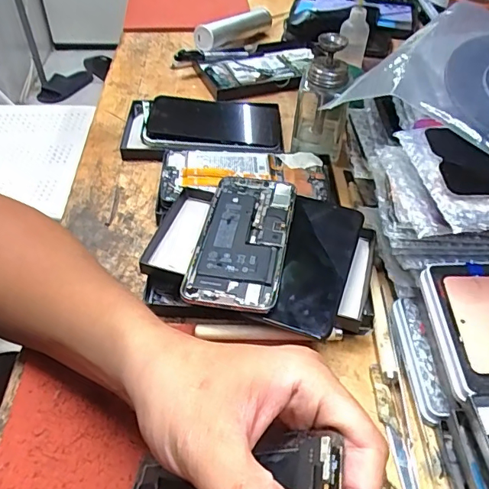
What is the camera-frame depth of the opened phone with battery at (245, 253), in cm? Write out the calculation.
Opposite edges: (250, 177), (225, 309)
Actual size across the view: about 10.7 cm
Size in pixels = sqrt((250 - 225)^2 + (309 - 177)^2) = 134 px
Focal length: about 480 px
Distance from the camera = focal length * actual size / size in pixels = 480 * 10.7 / 134 = 38.3 cm
